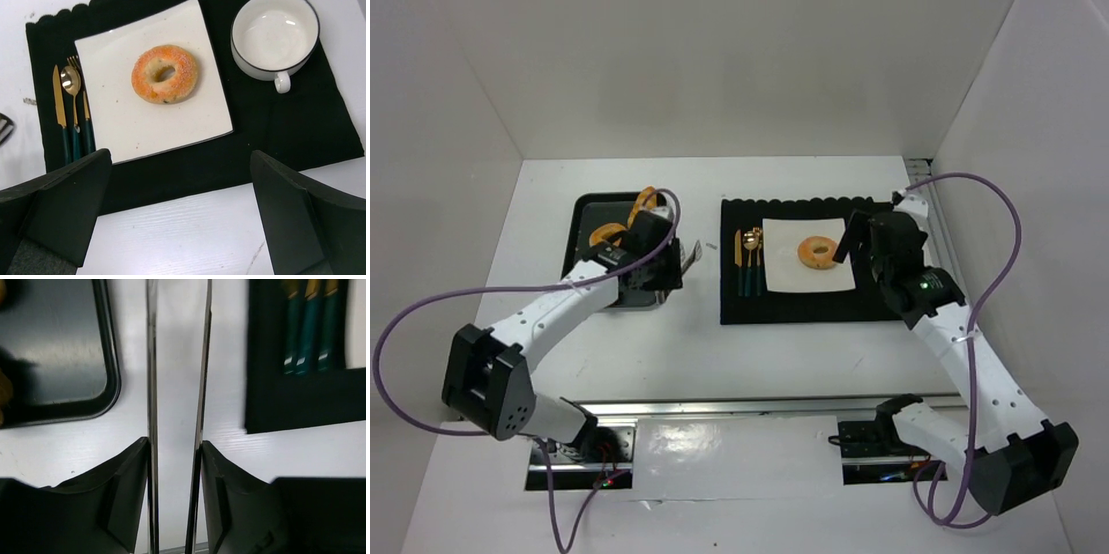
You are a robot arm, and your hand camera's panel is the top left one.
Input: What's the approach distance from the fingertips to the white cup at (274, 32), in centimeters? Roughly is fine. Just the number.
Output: 23
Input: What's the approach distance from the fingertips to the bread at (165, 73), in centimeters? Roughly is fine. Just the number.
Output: 20
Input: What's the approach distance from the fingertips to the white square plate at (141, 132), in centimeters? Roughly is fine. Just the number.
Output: 15
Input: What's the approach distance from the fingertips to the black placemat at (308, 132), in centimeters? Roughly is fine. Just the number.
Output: 12
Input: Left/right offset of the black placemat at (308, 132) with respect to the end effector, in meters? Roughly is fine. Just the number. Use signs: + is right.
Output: +0.16
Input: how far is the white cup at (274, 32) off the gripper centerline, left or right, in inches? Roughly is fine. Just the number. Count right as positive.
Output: +5
